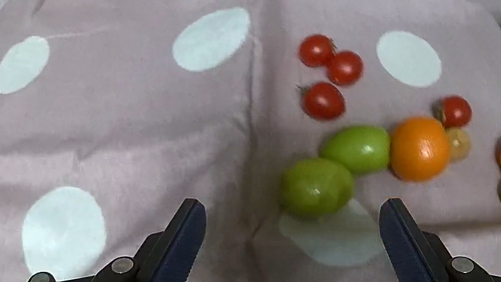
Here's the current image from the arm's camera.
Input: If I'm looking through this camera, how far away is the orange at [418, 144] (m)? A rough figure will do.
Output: 0.18 meters
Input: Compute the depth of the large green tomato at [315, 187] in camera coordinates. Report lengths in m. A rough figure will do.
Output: 0.17 meters
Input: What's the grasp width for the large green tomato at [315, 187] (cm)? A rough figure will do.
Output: 4 centimeters
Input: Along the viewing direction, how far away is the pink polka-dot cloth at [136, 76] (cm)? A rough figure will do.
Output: 22 centimeters
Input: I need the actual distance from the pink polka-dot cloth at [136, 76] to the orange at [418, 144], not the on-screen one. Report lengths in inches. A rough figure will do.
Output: 8 inches
